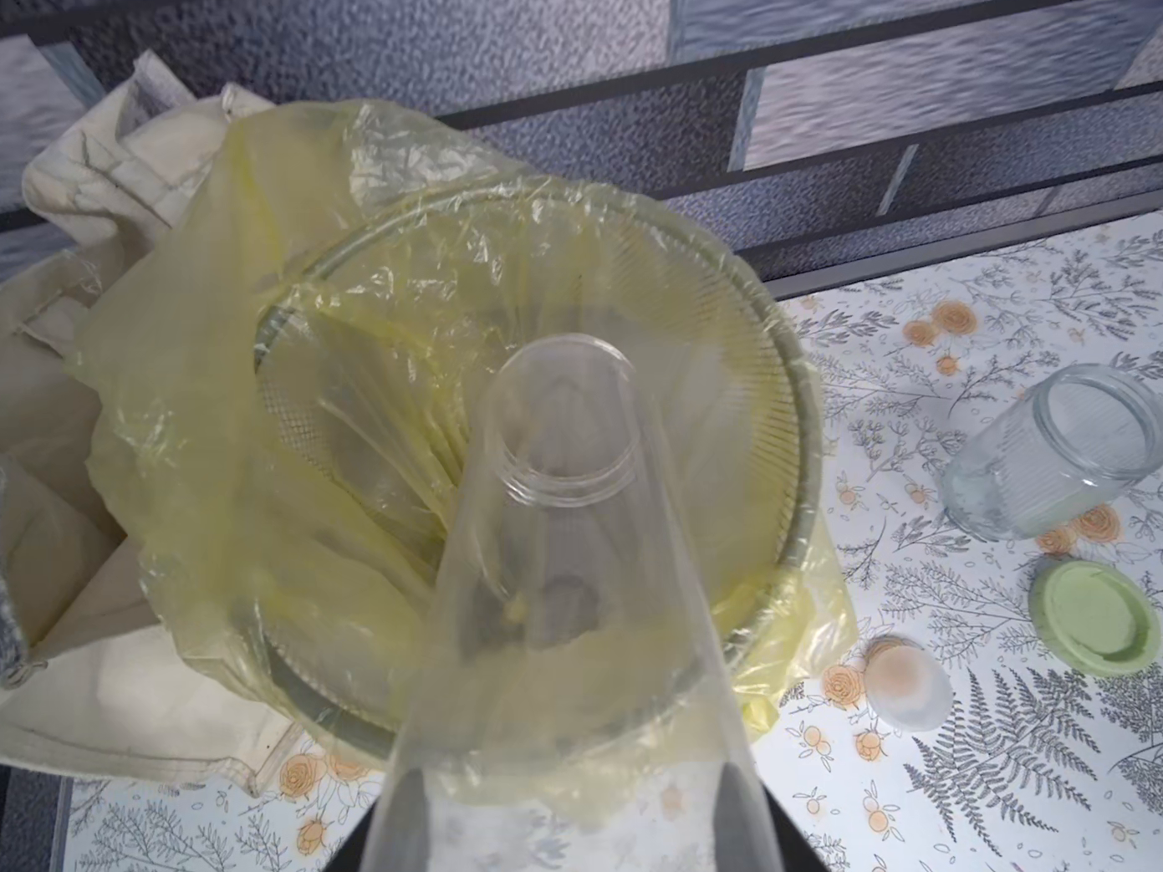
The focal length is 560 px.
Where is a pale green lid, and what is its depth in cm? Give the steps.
Location: (1099, 629)
Edges: (1047, 645), (1143, 592)
Apparent size = sqrt((1143 - 1047)^2 + (645 - 592)^2) = 110 px
True size: about 8.6 cm
Depth = focal length * true size / apparent size = 560 * 8.6 / 110 = 43.8 cm
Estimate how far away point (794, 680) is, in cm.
22.5
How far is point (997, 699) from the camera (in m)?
0.412
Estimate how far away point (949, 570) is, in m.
0.452
